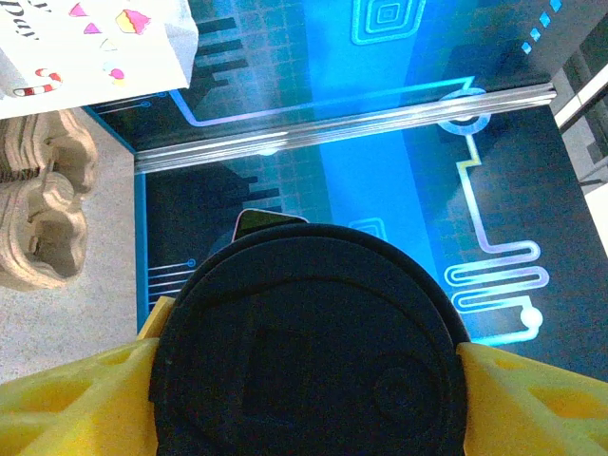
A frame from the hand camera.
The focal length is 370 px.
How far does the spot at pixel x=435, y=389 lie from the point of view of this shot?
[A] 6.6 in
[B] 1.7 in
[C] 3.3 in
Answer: [C] 3.3 in
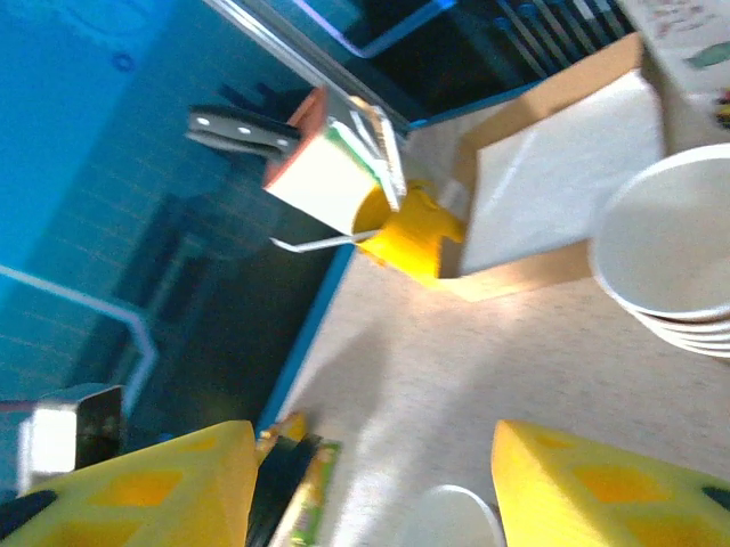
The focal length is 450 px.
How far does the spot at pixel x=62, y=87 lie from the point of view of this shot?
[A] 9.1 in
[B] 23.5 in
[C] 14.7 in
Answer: [B] 23.5 in
